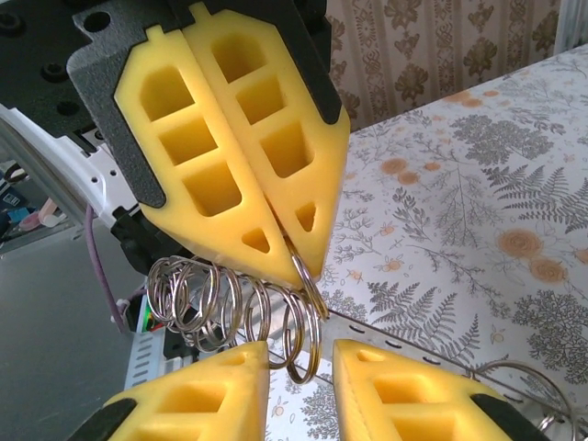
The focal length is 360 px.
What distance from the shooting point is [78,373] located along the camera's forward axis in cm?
42.6

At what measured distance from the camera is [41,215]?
0.739 meters

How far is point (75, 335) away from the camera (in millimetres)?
476

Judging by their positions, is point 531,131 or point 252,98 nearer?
point 252,98

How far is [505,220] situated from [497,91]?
32.5cm

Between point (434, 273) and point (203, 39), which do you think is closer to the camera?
point (203, 39)

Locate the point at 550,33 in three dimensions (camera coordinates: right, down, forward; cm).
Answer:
(49.7, -36.5, 69.4)

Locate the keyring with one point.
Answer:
(220, 299)

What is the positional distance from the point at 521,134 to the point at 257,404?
567 millimetres

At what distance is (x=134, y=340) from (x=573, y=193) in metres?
0.545

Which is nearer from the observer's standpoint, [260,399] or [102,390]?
[260,399]

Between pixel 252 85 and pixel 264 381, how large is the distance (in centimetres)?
6.7

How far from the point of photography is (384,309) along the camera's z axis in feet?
1.197

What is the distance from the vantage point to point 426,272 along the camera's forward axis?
38.3 centimetres

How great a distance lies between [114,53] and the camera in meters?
0.077

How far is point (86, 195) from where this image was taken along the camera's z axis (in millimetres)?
357

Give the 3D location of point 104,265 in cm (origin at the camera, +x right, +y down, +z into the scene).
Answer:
(-31.5, 7.3, 58.4)

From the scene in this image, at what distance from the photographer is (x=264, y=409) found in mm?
82
